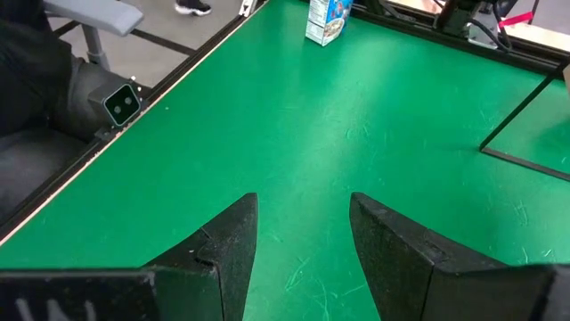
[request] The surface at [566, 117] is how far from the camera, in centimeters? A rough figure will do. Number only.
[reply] 44
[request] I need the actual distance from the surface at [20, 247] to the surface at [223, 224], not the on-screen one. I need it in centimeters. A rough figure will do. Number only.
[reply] 33
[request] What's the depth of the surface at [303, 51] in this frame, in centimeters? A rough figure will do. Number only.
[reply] 50
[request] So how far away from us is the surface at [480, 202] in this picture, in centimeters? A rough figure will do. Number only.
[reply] 35
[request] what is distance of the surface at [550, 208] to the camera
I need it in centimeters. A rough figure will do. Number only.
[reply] 35
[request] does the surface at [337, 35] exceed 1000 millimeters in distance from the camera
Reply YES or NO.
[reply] NO.
